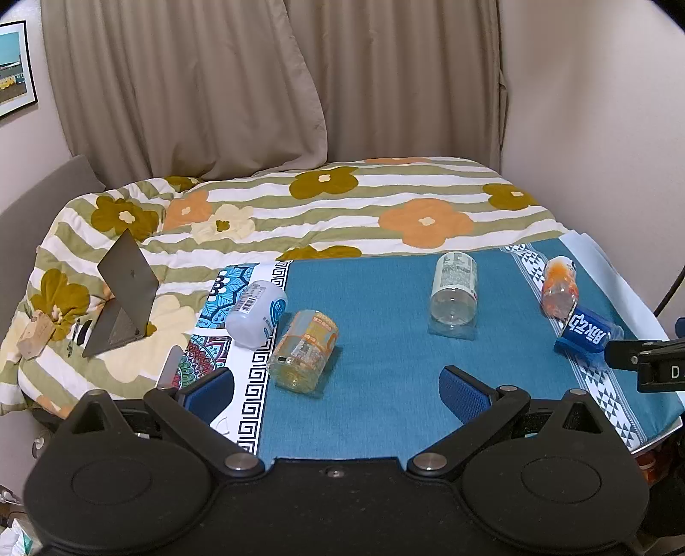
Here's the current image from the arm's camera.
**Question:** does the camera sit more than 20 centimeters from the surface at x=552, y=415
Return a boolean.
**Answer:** False

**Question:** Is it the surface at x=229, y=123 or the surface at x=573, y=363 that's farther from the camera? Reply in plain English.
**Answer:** My answer is the surface at x=229, y=123.

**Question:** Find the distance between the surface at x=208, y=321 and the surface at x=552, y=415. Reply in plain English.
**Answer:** My estimate is 45.6 centimeters.

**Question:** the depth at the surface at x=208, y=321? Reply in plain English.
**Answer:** Its depth is about 45.1 centimeters.

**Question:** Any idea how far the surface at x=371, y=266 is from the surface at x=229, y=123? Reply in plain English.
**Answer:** 120.9 centimeters or so.

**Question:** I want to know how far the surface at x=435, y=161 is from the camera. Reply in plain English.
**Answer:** 130.0 centimeters, roughly.

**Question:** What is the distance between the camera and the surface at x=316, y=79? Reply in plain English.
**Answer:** It's about 116.8 centimeters away.

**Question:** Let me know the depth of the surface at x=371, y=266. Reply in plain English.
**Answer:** Close to 51.5 centimeters.

